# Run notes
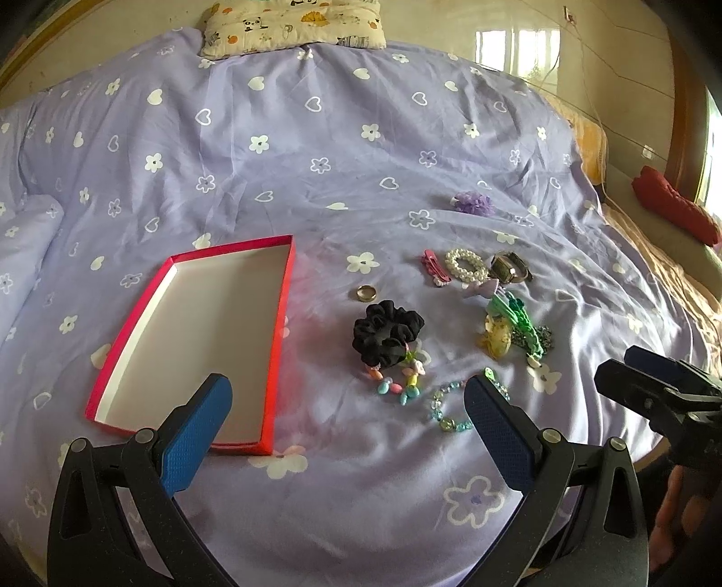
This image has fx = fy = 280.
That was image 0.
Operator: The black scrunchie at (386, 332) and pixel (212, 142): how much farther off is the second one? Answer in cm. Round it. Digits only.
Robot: 20
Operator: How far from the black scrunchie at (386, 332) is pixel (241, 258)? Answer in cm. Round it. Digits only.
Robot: 25
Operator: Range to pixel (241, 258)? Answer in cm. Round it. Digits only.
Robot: 39
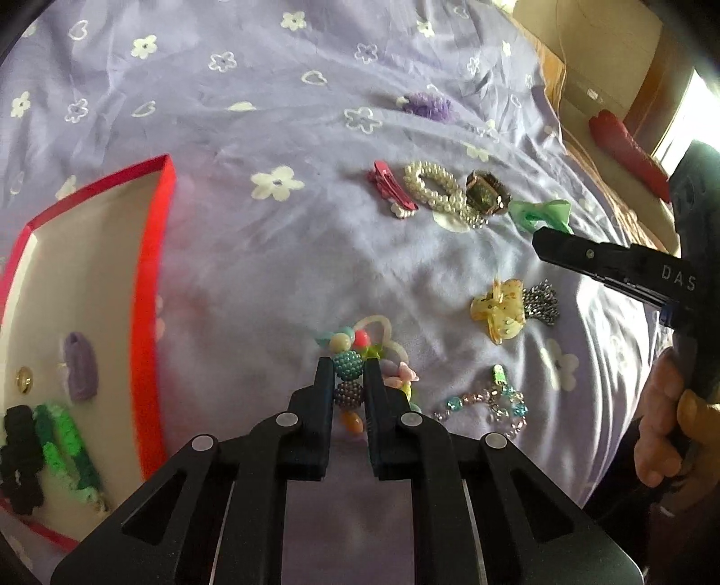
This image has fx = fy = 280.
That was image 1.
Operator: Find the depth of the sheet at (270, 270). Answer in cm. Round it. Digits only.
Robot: 17
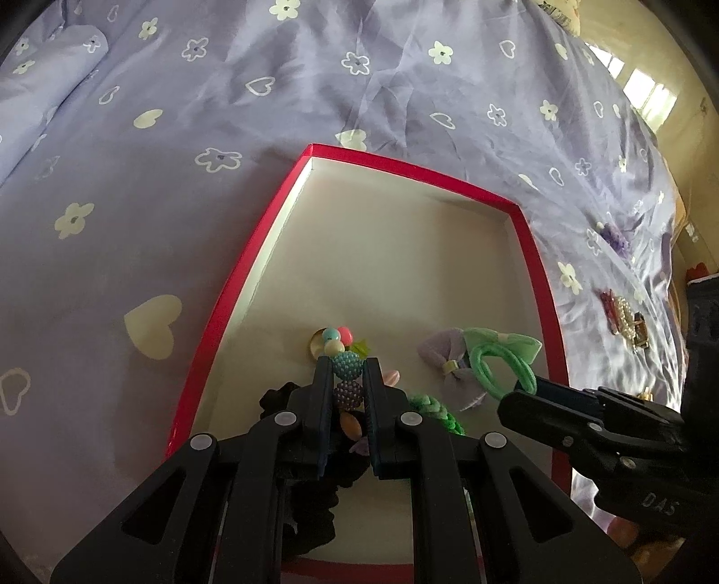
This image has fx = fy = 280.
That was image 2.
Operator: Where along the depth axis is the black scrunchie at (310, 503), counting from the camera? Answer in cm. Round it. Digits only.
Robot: 10
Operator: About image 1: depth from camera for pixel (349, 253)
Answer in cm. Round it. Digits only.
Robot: 18
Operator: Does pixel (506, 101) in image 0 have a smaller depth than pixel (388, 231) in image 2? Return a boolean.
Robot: false
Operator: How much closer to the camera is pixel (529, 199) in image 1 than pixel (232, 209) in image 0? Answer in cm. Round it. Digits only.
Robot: 21
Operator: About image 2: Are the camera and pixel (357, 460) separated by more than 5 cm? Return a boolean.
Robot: true
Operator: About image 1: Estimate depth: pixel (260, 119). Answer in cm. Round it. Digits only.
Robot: 24
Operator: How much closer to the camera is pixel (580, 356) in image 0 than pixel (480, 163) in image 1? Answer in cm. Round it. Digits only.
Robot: 5
